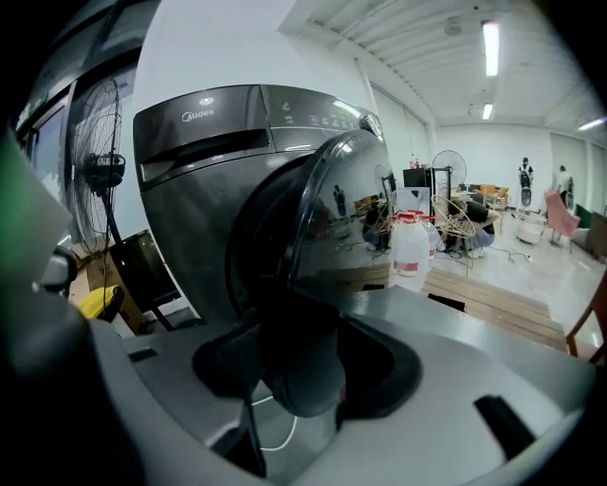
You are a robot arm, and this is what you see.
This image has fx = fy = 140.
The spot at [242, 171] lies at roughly 18.4 cm from the camera.
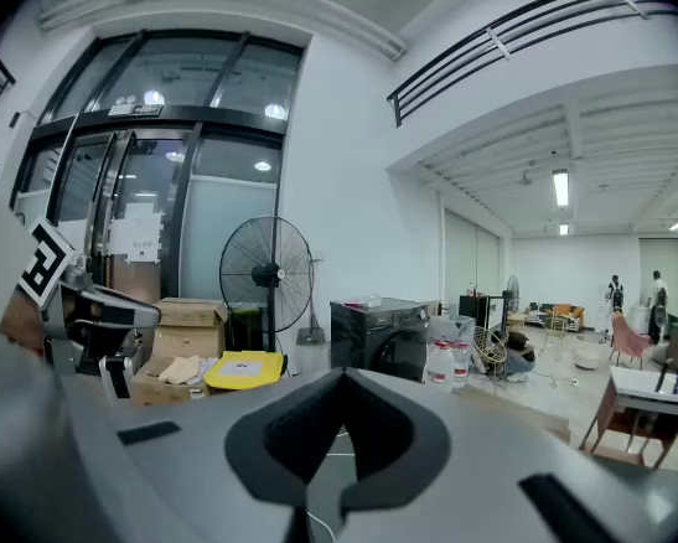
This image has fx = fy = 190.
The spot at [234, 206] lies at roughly 172.0 cm from the camera.
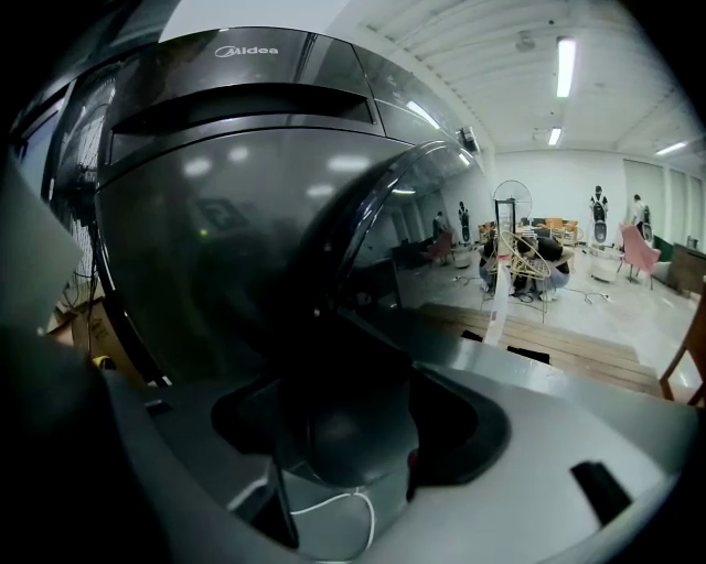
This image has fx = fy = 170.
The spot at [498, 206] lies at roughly 182.9 cm from the camera.
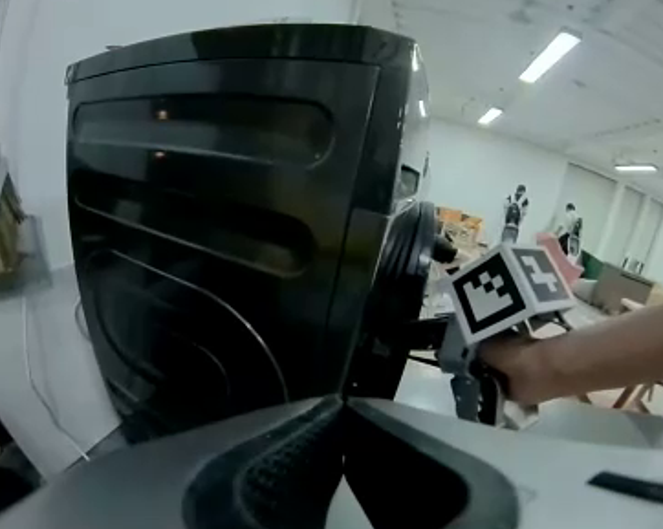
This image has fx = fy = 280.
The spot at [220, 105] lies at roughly 21.7 cm from the camera.
